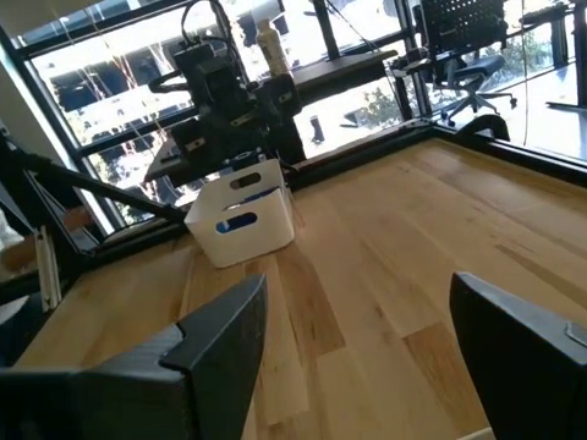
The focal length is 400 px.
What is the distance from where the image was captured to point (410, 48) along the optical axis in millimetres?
2798

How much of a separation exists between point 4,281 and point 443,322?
0.83m

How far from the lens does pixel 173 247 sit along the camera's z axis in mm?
723

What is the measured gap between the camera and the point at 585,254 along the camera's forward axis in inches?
13.19

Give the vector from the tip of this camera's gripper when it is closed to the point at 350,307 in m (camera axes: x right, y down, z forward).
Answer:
(0.037, 0.068, 0.285)

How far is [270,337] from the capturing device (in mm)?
394

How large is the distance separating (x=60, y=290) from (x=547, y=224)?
77.1 centimetres

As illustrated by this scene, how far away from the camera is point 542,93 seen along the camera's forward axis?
3.71 meters

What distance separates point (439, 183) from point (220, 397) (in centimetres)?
55.8

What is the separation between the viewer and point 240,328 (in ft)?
0.27

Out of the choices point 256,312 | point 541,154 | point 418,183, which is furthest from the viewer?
point 418,183

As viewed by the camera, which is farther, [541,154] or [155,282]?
[155,282]

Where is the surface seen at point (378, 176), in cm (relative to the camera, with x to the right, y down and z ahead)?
(14.9, -7.6, 68.6)

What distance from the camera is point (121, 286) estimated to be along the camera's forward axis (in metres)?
0.65

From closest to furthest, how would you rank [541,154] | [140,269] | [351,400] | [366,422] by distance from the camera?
[366,422] → [351,400] → [541,154] → [140,269]

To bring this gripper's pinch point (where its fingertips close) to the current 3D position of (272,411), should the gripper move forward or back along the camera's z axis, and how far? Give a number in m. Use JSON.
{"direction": "forward", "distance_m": 0.205}

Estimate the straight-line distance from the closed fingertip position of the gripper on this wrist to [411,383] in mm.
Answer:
216

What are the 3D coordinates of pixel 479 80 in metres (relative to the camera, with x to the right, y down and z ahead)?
(1.881, -1.414, 3.856)

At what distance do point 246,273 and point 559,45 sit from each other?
473.3 cm

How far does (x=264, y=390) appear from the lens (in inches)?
13.20

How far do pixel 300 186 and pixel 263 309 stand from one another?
0.69 meters

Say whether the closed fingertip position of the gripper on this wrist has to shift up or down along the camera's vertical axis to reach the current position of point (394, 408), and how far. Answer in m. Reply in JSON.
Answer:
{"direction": "down", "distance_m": 0.114}

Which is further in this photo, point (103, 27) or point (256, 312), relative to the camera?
point (103, 27)

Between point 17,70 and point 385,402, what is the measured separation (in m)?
3.27

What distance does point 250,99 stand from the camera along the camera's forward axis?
57.6cm

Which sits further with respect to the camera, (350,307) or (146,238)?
(146,238)

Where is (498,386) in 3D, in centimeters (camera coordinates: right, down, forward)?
(4.3, 3.5, 7.9)
